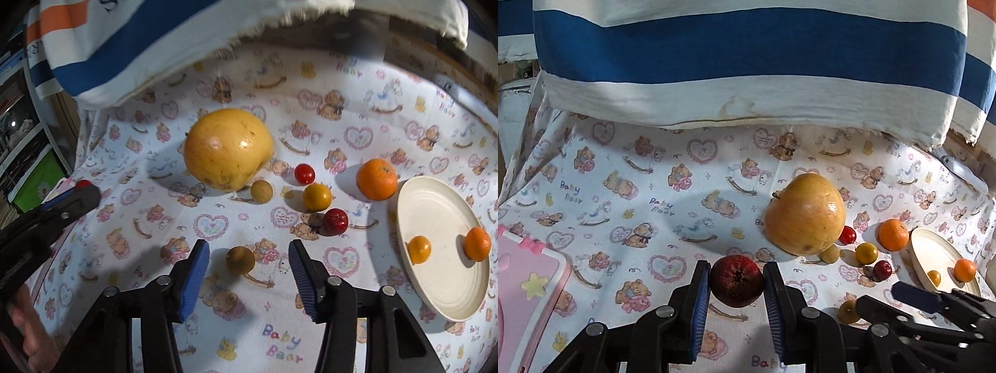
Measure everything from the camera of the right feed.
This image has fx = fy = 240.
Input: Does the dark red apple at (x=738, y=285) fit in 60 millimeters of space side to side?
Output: yes
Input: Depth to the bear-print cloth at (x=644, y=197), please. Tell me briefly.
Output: The depth is 279 millimeters.
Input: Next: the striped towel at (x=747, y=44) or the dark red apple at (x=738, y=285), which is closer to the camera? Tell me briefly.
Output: The closer one is the dark red apple.
